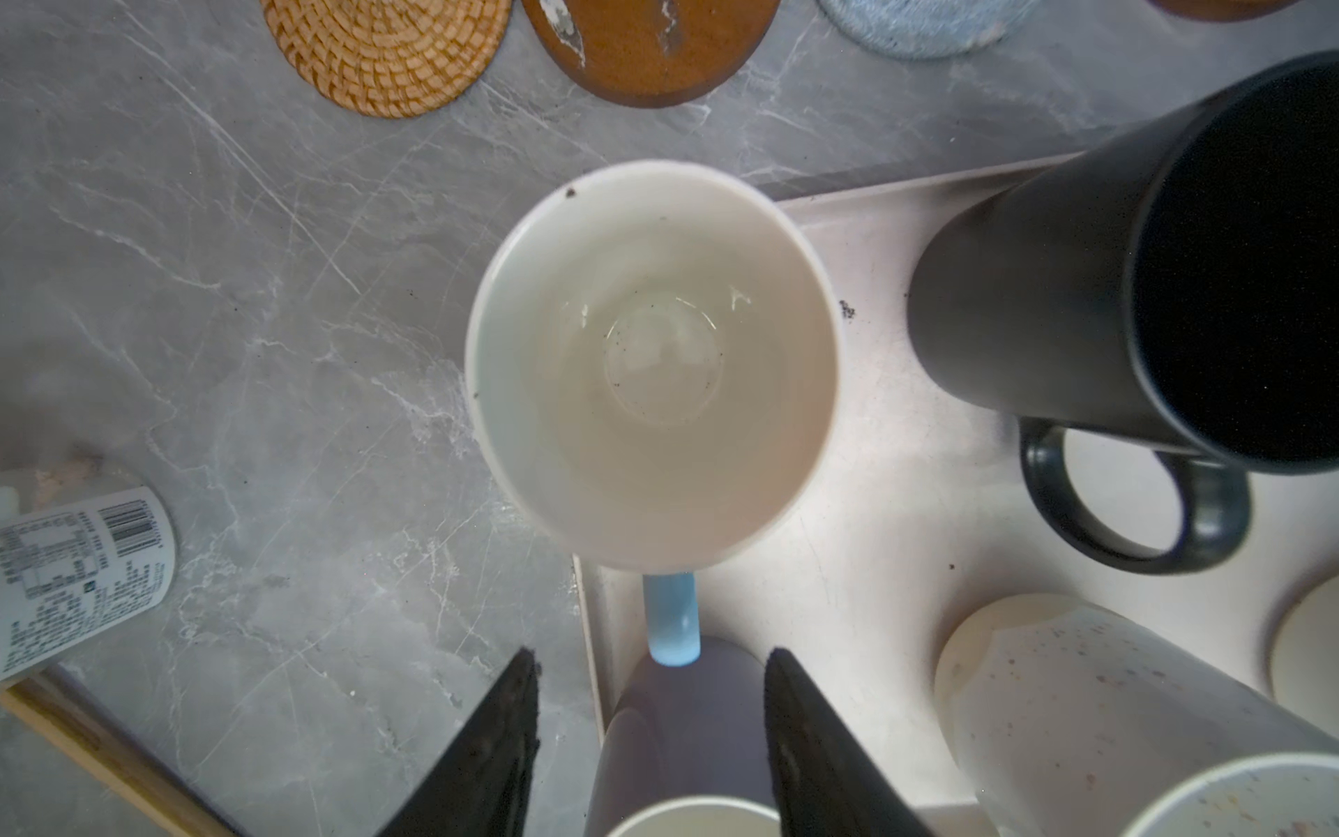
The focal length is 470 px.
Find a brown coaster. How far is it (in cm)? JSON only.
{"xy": [648, 54], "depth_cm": 18.2}
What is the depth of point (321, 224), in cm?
20.8
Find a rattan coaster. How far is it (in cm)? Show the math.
Position in the image: (388, 56)
Opposite edges: (286, 58), (490, 58)
Size in pixels = 490 − 286 = 204 px
True size ≈ 8.6 cm
Depth = focal length × true size ÷ size in pixels = 470 × 8.6 ÷ 204 = 19.8 cm
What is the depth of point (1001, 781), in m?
0.159
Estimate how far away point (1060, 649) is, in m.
0.164
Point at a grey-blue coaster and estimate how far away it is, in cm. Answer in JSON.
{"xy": [964, 30], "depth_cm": 18.0}
